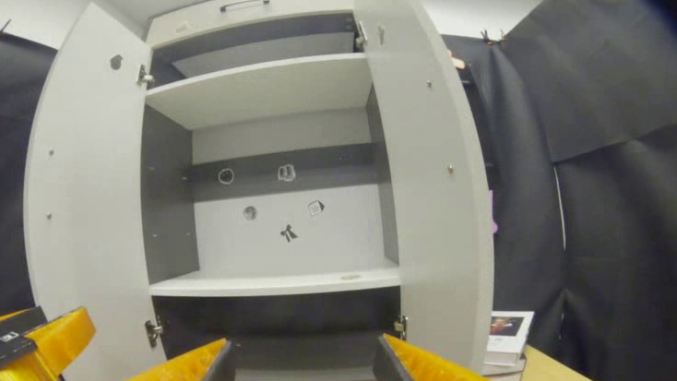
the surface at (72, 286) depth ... 9.5 inches.
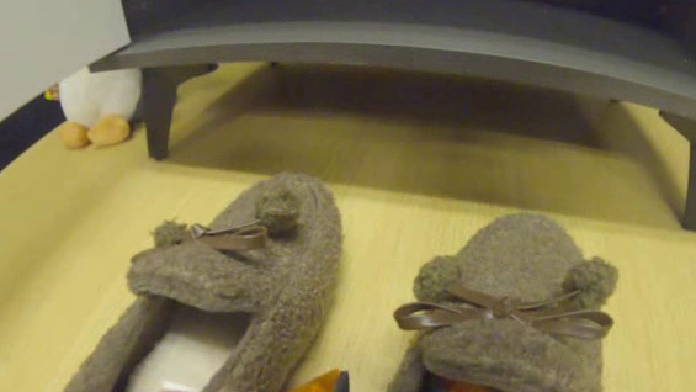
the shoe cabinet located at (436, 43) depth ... 7.0 inches.
